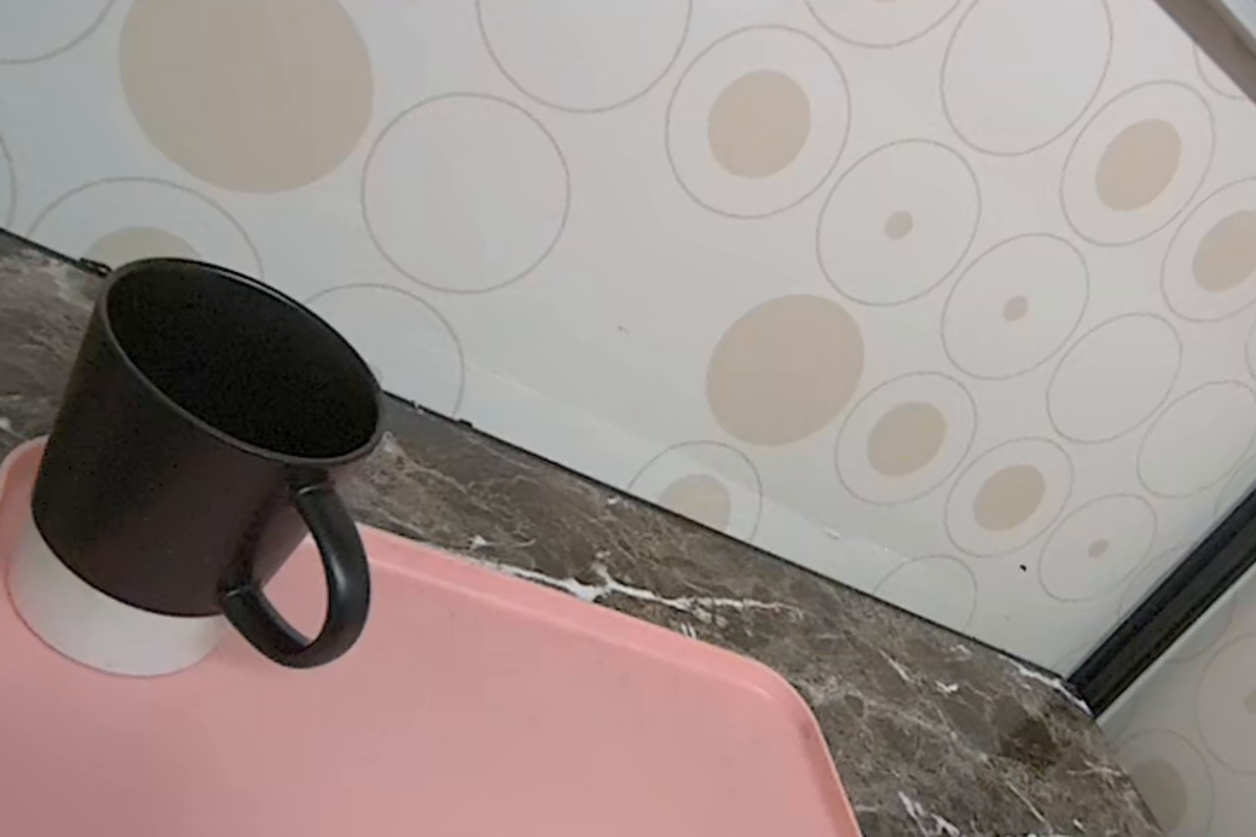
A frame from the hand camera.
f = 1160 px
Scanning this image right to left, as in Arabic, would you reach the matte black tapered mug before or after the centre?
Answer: After
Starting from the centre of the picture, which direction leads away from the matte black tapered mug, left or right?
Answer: Right
